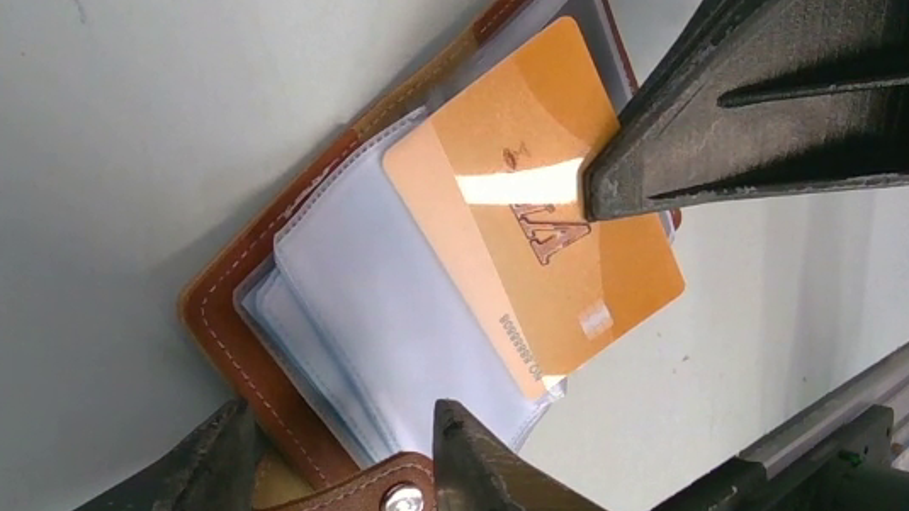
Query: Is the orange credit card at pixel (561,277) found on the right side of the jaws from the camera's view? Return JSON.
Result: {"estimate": true}
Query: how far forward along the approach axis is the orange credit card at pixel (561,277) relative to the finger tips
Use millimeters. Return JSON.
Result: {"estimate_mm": 47}
